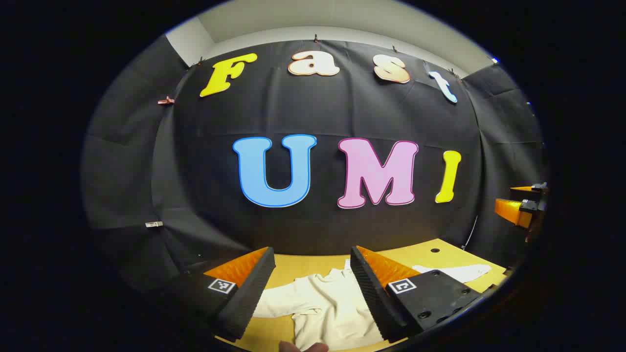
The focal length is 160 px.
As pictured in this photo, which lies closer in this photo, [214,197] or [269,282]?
[269,282]

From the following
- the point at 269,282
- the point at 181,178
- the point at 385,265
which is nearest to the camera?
the point at 385,265

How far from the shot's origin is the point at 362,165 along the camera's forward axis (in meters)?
0.579

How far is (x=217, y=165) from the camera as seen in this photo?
58.0 cm

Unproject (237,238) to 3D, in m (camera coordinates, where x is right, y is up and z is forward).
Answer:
(-0.371, -0.334, 0.670)

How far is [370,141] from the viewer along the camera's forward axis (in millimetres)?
570

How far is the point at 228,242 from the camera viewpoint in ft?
2.181

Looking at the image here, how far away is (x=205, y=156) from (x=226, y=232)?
1.395 ft

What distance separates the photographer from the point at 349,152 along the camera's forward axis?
1.878ft

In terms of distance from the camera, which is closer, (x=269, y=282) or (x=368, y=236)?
(x=269, y=282)

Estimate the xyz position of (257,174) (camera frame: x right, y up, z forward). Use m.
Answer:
(-0.213, 0.023, 0.582)

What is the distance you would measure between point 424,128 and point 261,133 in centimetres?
72.2

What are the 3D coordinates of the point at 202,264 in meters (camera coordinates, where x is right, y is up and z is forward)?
(-0.564, -0.499, 0.541)

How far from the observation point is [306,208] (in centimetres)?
61.3

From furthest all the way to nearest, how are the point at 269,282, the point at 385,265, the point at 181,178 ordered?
the point at 181,178, the point at 269,282, the point at 385,265

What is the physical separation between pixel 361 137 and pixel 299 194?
35.0cm

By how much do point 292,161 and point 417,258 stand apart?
775mm

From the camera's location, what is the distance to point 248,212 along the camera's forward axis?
0.618 metres

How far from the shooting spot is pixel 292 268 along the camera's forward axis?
586mm

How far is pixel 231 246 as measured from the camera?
0.670m

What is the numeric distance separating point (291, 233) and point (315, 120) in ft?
1.809

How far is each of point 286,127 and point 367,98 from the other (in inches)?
14.49
